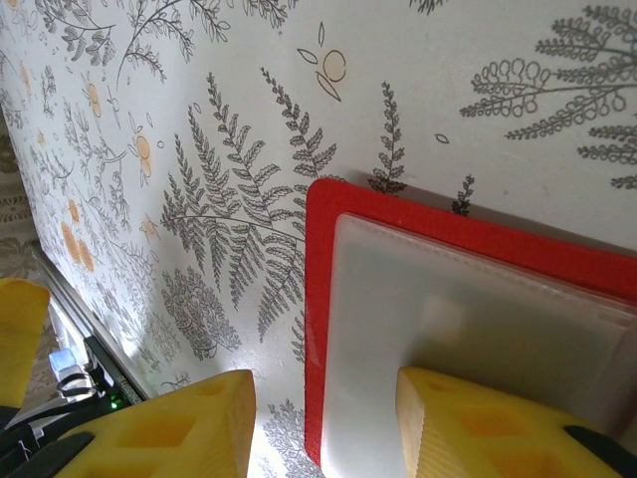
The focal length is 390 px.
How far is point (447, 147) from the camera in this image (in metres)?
0.08

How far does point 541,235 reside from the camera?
69 millimetres

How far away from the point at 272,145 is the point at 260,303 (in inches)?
2.48

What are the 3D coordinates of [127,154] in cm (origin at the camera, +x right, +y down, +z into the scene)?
(-10.0, -4.3, 20.0)

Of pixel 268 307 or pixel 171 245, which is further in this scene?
pixel 171 245

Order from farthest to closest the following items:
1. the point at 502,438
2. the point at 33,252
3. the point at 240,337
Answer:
1. the point at 33,252
2. the point at 240,337
3. the point at 502,438

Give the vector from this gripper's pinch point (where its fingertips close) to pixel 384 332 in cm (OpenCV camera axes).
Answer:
(1.4, -1.3, 0.2)

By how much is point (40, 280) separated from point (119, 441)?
59.5 centimetres

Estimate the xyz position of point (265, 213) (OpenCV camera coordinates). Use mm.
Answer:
(-19, -9, 133)

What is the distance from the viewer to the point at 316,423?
0.433 feet

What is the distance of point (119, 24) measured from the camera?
0.17m

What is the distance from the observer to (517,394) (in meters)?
0.08

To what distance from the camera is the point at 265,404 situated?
174mm

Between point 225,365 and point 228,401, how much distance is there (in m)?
0.13

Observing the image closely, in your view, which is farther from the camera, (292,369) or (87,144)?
(87,144)

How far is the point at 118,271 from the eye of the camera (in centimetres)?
27.1

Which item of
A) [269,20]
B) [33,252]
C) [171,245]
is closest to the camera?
[269,20]

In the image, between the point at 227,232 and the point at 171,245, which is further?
the point at 171,245

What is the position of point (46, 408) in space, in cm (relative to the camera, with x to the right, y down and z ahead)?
(-23.6, 14.6, 33.0)

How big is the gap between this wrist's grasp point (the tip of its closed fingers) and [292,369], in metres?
0.06

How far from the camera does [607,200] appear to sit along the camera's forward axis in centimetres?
6.5

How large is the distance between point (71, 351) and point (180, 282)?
0.39 metres

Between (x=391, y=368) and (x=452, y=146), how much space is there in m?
0.06

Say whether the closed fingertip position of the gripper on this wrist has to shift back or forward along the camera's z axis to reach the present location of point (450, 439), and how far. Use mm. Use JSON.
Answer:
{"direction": "back", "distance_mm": 33}

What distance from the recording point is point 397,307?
0.09m

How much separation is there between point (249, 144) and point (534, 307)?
9.6 centimetres

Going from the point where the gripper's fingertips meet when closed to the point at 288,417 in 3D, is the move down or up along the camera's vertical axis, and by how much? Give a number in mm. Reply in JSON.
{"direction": "down", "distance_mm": 40}
